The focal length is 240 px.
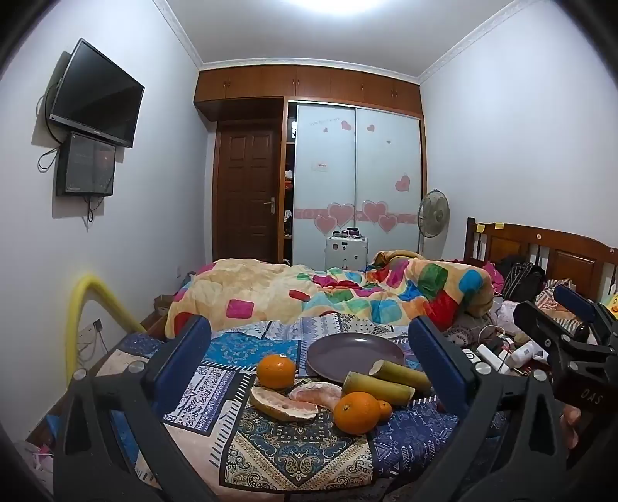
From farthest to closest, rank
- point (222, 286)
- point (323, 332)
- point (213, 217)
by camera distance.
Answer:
point (213, 217), point (222, 286), point (323, 332)

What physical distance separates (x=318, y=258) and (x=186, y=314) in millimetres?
1703

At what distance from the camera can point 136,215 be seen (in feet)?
4.389

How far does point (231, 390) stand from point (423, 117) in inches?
114.77

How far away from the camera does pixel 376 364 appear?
33.6 centimetres

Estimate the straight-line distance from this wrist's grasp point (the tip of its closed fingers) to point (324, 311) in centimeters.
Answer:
60.6

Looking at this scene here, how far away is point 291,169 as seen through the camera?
2318 millimetres

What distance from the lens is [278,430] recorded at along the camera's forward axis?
0.824ft

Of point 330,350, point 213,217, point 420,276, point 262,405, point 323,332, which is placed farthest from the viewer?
point 213,217

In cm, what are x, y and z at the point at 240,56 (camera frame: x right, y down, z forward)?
(-74.6, -208.7, 185.2)

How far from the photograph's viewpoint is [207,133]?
2.597 m

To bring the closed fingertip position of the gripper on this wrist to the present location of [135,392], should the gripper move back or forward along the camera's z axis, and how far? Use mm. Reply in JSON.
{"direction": "back", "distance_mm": 81}

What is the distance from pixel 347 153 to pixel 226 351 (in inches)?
87.24

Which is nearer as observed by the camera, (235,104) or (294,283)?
(294,283)

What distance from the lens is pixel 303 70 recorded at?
202.8 centimetres

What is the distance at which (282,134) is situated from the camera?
2.138 m

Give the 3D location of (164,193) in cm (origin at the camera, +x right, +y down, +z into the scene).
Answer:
(-124.9, -48.1, 172.4)

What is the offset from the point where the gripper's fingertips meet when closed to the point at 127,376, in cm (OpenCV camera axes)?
(-6.4, 1.0, -7.5)

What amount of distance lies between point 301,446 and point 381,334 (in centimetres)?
38.7

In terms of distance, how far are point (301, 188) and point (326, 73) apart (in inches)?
53.21

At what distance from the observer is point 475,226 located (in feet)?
4.995

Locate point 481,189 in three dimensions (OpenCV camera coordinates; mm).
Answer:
(1335, -465, 1451)

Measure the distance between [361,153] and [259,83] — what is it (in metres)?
1.330

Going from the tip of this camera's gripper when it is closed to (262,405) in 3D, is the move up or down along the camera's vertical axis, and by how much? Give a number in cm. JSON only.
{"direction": "down", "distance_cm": 19.0}

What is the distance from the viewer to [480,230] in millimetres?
1461

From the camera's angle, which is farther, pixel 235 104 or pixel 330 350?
pixel 235 104

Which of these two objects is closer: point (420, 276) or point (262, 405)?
point (262, 405)
